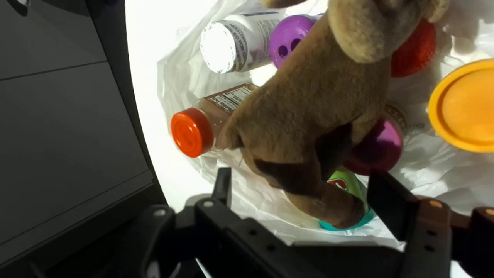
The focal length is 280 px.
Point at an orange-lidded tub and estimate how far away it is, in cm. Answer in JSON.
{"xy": [467, 106], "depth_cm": 15.8}
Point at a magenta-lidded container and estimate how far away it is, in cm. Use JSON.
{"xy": [386, 142], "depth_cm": 19.3}
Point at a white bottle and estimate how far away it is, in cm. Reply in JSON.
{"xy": [247, 42], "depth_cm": 21.6}
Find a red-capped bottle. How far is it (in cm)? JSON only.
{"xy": [192, 133], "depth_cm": 24.8}
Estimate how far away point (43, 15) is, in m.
1.789
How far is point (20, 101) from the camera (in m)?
1.780
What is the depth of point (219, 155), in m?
0.300
